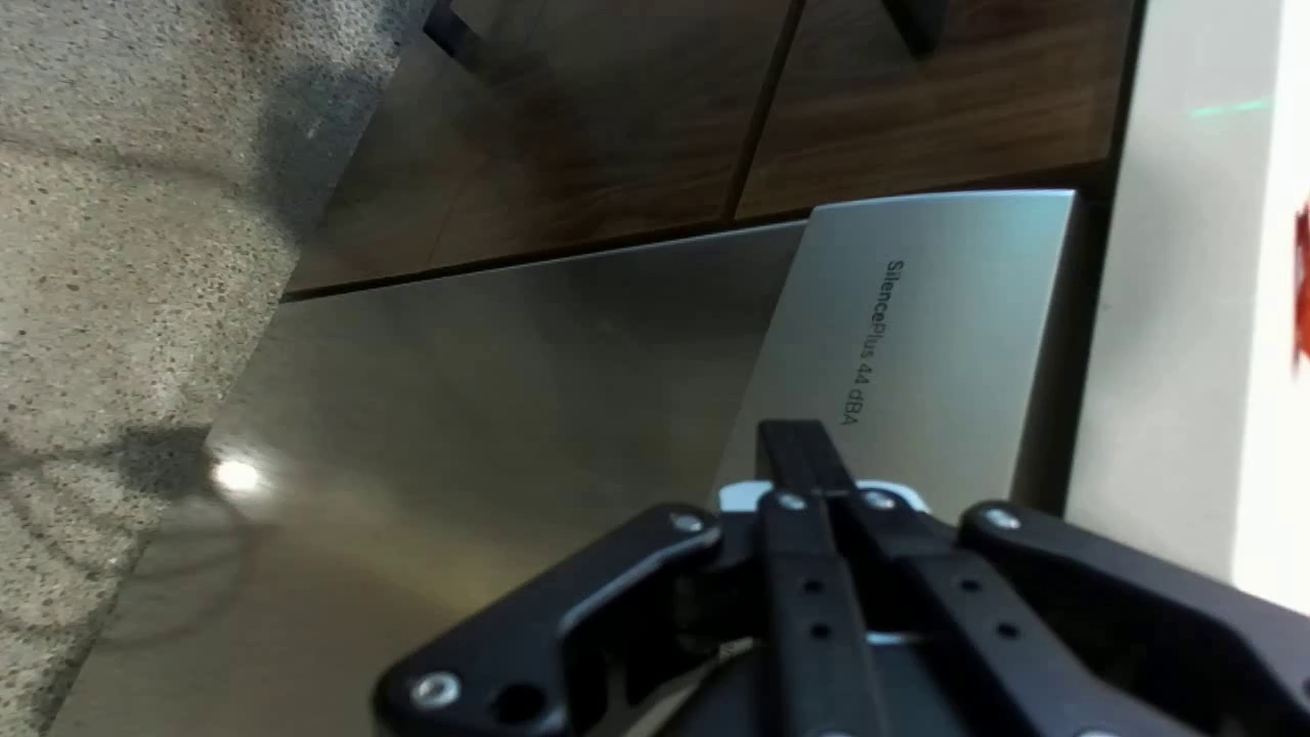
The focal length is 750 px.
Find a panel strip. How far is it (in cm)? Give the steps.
Pixel: (951, 316)
Edge pixels: (765, 341), (1042, 358)
Span in the image = sqrt((1042 - 765)^2 + (358 - 341)^2) = 278 px
Physical span: about 8.9 cm
Distance = focal length * physical span / span in the image = 750 * 8.9 / 278 = 24.0 cm
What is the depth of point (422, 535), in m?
0.383
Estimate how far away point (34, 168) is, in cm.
67.5
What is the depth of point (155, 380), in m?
0.742
